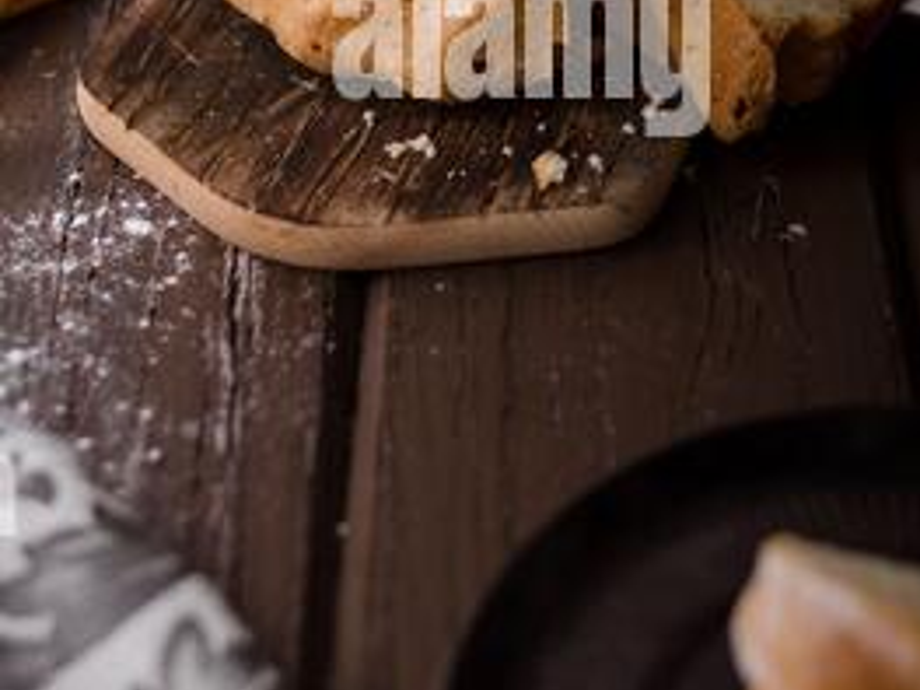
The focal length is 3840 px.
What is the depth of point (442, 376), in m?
1.16
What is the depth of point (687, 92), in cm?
124.4
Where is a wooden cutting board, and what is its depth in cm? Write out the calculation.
Pixel: (351, 152)
Edges: (78, 89), (652, 215)
Span in the image = sqrt((652 - 78)^2 + (215 - 89)^2) = 588 px
True span: about 18.7 cm
Depth = focal length * true span / span in the image = 3840 * 18.7 / 588 = 122.1 cm
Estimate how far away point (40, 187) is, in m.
1.23
